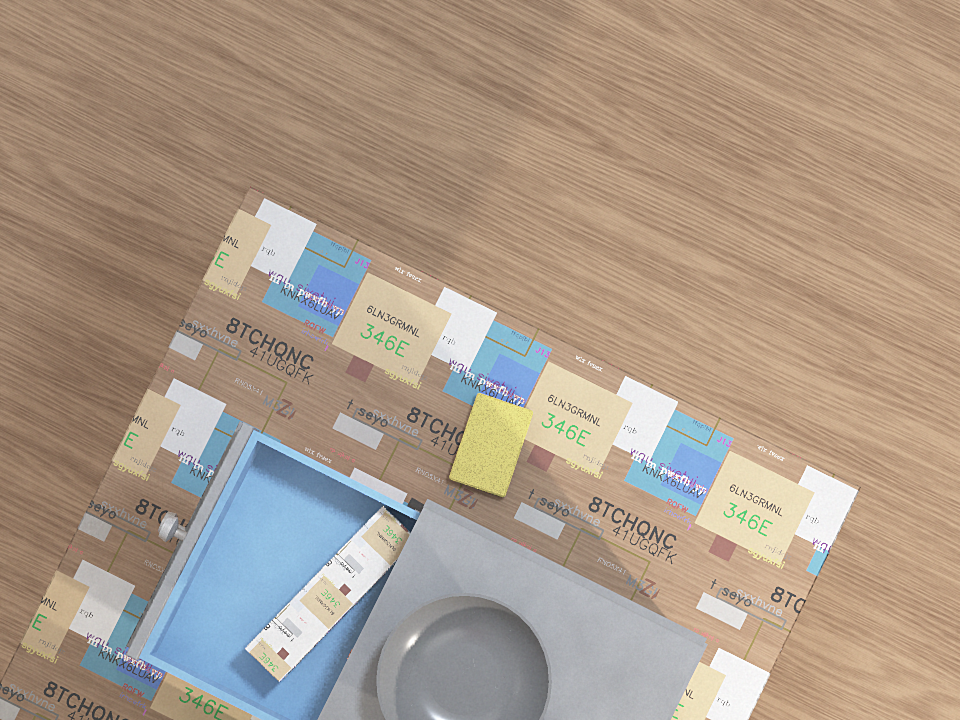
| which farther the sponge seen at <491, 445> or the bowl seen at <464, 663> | The sponge. |
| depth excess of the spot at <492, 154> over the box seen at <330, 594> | 1.16 m. |
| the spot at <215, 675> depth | 2.92 m. |
